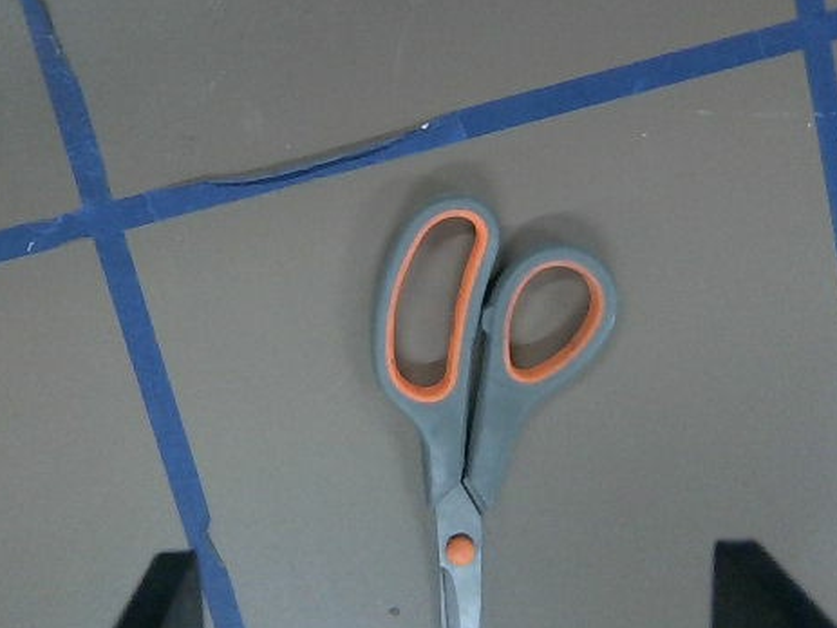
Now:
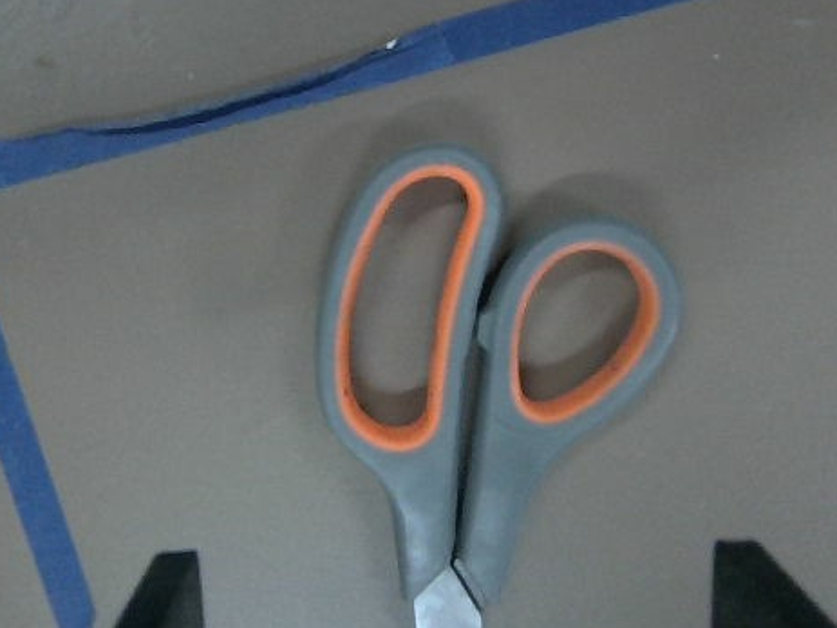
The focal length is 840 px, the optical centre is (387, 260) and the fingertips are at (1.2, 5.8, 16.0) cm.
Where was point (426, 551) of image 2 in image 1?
[444, 472]
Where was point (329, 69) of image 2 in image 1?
[383, 142]
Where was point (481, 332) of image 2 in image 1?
[484, 321]
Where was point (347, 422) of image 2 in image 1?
[393, 383]
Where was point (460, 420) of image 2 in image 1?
[469, 382]
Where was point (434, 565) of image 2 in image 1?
[450, 481]
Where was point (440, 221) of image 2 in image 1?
[456, 245]
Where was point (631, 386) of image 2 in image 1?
[585, 358]
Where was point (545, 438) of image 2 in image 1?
[526, 394]
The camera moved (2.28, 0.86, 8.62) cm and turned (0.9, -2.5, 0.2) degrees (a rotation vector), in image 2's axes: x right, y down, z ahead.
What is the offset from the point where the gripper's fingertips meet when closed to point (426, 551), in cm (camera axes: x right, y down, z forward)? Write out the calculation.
Match in image 1: (444, 472)
Lens distortion: small
Without the rotation = (444, 472) rotated by (-0.9, 2.5, -0.2) degrees = (482, 487)
Parallax in y = 487 − 551 = -64 px
Pixels from centre = 487 − 260 = 227 px
Depth = (focal length × move down − pixels from centre × move ahead) / parallax = (840 × 0.86 − 227 × 8.62) / (-64) = (722.4 − 1956.74) / (-64) = -1234.34 / (-64) = 19.3 cm
Right of the camera = (x − centre x) × depth / focal length = (426 − 387) × 19.3 / 840 = 0.9 cm
Down from the camera = (y − centre y) × depth / focal length = (551 − 260) × 19.3 / 840 = 6.7 cm
From the fingertips = (right, down, depth) − fingertips = (0.9, 6.7, 19.3) − (1.2, 5.8, 16.0) = (-0.3, 0.9, 3.3) cm
Would closing now pinch that exact spot? no
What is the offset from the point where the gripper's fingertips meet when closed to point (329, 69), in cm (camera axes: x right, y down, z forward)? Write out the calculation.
Match in image 1: (383, 142)
Lens distortion: small
Without the rotation = (383, 142) rotated by (-0.9, 2.5, -0.2) degrees = (419, 155)
Parallax in x = 419 − 329 = 90 px
Pixels from centre = 419 − 387 = 32 px
Depth = (focal length × move right − pixels from centre × move ahead) / parallax = (840 × 2.28 − 32 × 8.62) / 90 = (1915.2 − 275.84) / 90 = 1639.36 / 90 = 18.2 cm
Right of the camera = (x − centre x) × depth / focal length = (329 − 387) × 18.2 / 840 = -1.3 cm
Down from the camera = (y − centre y) × depth / focal length = (69 − 260) × 18.2 / 840 = -4.1 cm
From the fingertips = (right, down, depth) − fingertips = (-1.3, -4.1, 18.2) − (1.2, 5.8, 16.0) = (-2.5, -9.9, 2.2) cm
Would closing now pinch that exact spot? no
